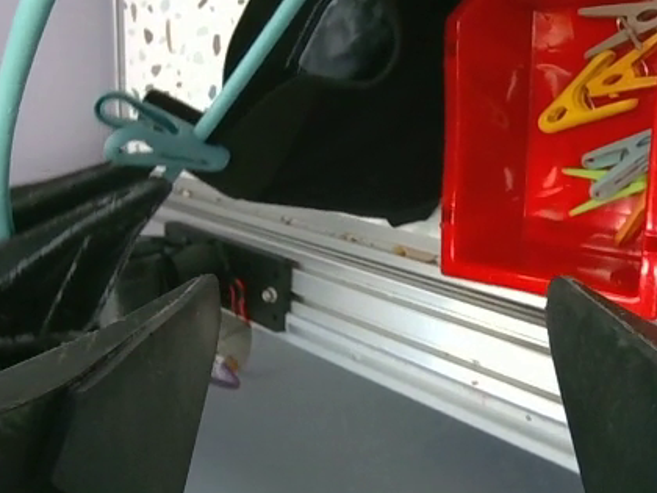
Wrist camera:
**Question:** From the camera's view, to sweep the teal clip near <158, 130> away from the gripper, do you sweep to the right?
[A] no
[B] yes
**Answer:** [A] no

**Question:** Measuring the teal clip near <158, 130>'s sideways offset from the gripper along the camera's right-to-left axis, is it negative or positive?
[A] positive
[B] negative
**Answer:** [A] positive

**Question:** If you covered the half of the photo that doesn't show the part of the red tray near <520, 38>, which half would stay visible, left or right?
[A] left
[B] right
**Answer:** [B] right

